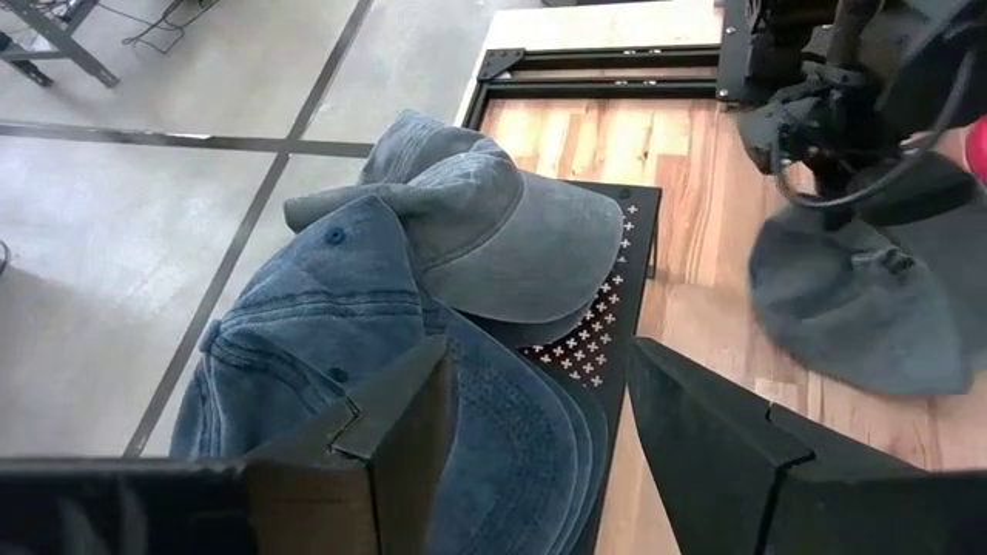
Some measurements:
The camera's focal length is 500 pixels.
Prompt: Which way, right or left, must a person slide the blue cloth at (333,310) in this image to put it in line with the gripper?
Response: right

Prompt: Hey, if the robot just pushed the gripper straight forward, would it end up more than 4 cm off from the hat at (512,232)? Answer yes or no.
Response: No

